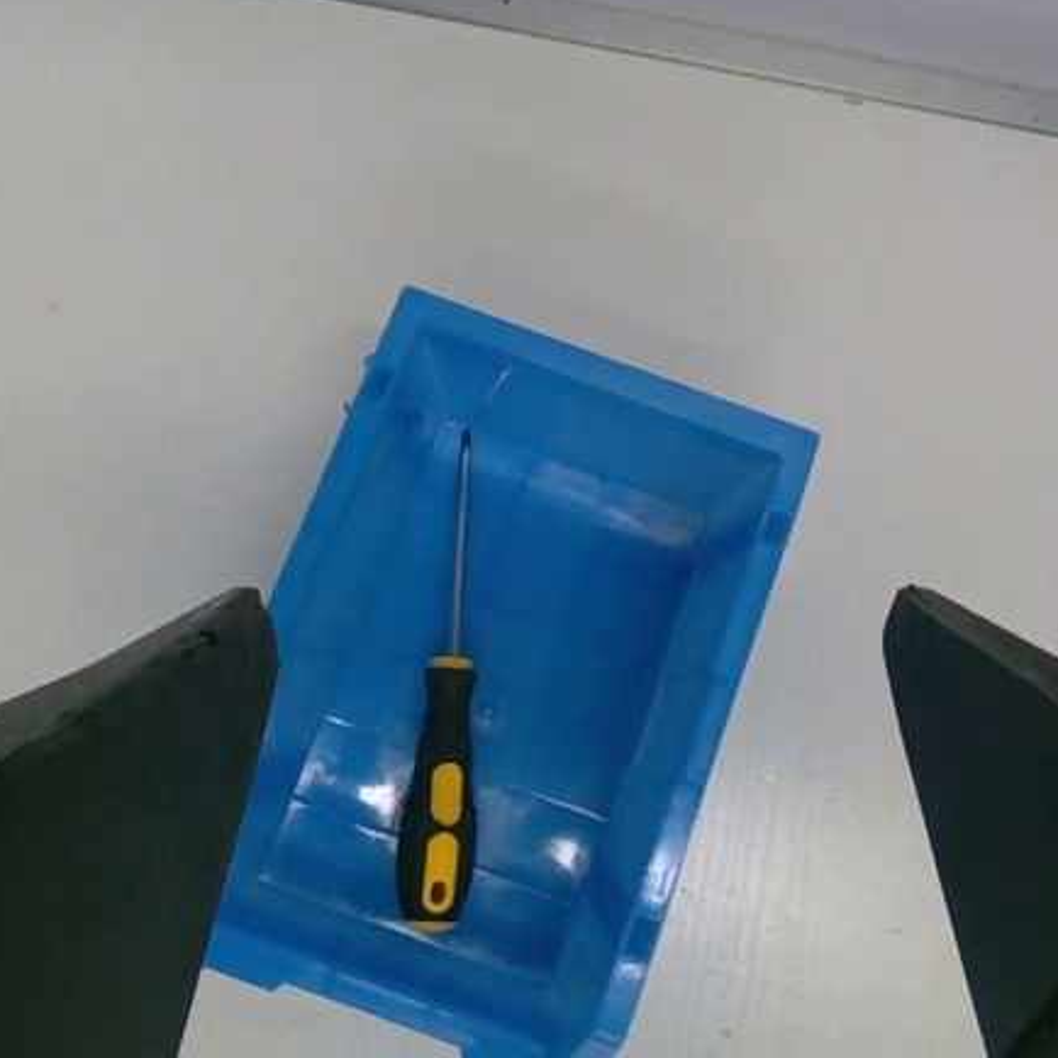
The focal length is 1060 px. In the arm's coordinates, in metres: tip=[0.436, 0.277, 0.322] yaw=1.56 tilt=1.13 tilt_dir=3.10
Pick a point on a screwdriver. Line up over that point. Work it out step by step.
Screwdriver: at (435, 832)
Spot straight below the gripper: (538, 705)
Gap right in the picture ≈ -0.039 m
Gap up in the picture ≈ -0.048 m
Picture right, in the arm's axes = (cos(yaw), sin(yaw)) = (cos(1.56), sin(1.56)) = (0.011, 1.000)
Picture up, in the arm's axes = (-sin(yaw), cos(yaw)) = (-1.000, 0.011)
Move = gap right × picture right + gap up × picture up = -0.039 × (0.011, 1.000) + (-0.048) × (-1.000, 0.011) = (0.048, -0.040) m
New position = tip + move = (0.436, 0.277) + (0.048, -0.040) = (0.484, 0.237) m
Distance to move = √(0.048² + (-0.040)²) = 0.062 m
Lined up before moving (within 0.02 m)? 0.062 ≥ 0.02, so no
